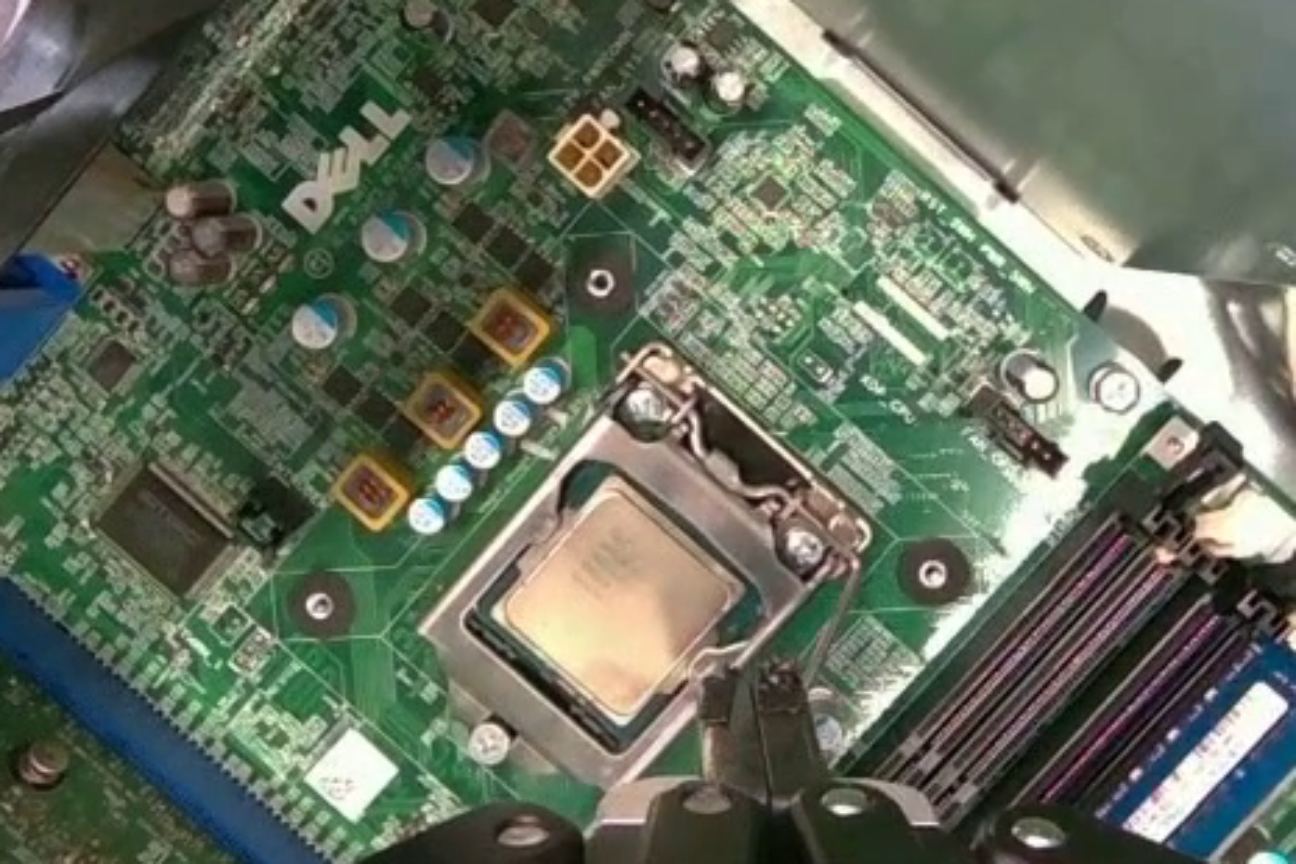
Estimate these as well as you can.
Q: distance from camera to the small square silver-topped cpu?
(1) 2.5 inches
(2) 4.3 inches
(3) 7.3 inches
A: 3
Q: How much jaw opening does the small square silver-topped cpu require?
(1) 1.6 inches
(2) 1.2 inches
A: 2
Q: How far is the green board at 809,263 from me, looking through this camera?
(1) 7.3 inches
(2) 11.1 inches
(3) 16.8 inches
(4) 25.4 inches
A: 1
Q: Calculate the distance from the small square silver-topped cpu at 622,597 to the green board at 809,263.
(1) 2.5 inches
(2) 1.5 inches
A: 1
